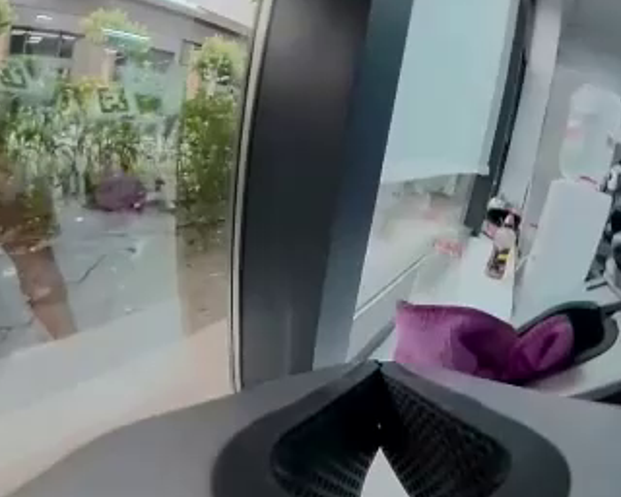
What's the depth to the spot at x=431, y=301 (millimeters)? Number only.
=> 527
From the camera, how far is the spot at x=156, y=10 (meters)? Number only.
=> 0.188
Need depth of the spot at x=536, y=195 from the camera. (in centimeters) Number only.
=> 195.2
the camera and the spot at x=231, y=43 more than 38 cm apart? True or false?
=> False.
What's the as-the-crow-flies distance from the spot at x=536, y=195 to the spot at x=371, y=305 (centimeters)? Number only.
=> 219.5
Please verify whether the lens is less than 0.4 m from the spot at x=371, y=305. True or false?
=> False.
